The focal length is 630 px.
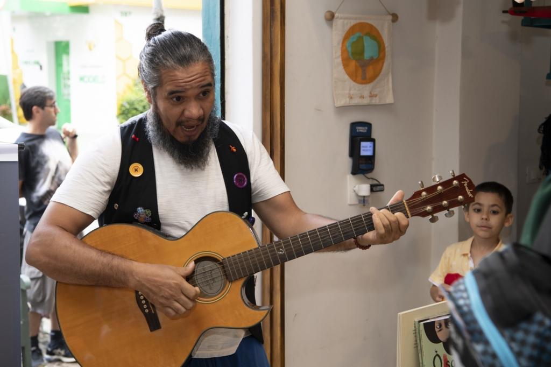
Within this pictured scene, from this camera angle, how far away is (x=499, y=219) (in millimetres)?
2660

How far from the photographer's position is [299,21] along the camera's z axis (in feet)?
9.00

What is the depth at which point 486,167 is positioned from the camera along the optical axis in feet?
10.6

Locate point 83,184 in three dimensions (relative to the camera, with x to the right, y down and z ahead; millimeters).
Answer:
(-567, 2, 1846)

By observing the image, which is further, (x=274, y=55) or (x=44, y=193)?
(x=44, y=193)

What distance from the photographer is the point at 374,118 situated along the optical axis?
120 inches

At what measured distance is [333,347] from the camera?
305 centimetres

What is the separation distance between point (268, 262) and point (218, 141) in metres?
0.42

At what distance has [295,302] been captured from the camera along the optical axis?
114 inches

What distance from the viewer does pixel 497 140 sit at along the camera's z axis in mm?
3283

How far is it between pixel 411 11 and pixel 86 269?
2074mm

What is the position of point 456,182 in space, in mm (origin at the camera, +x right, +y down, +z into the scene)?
(538, -2, 1858)

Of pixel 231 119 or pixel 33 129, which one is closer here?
pixel 231 119

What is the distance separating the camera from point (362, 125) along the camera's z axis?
117 inches

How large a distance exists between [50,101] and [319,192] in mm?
2115

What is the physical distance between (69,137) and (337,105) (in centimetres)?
215

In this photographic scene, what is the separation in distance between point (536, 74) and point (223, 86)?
220 centimetres

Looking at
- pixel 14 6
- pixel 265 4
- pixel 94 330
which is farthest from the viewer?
pixel 14 6

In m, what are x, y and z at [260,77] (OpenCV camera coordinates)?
(-0.06, -0.45, 2.66)

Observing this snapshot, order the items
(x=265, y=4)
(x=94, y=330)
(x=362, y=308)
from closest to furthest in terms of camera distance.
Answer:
(x=94, y=330) → (x=265, y=4) → (x=362, y=308)

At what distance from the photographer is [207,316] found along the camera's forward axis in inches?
73.7

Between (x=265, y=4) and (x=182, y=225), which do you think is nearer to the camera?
(x=182, y=225)

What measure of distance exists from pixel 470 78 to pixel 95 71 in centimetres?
239
